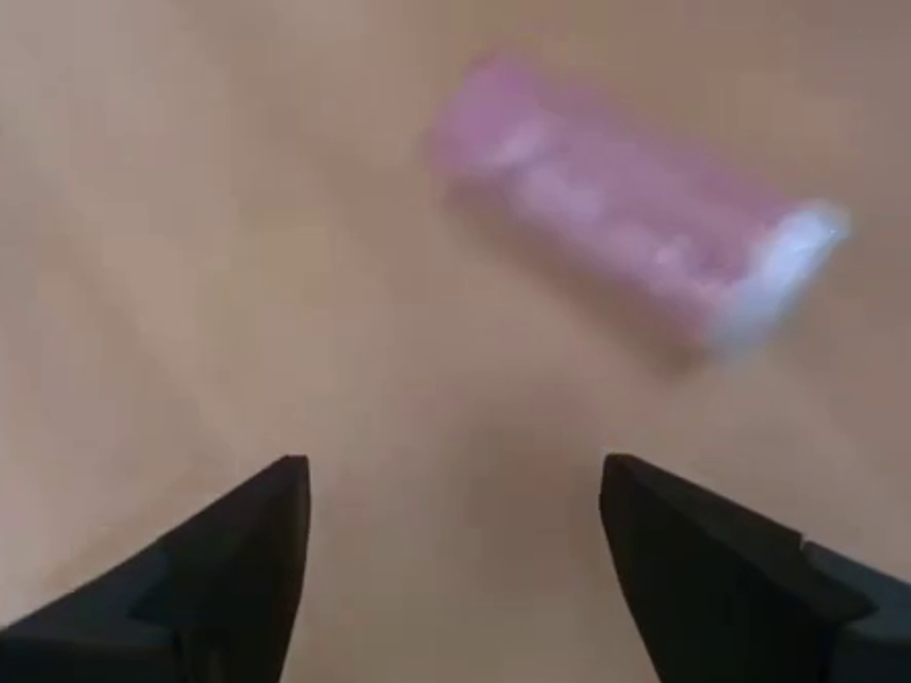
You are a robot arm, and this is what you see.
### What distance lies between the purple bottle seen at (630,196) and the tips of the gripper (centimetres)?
6.4

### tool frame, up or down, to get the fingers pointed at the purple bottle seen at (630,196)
up

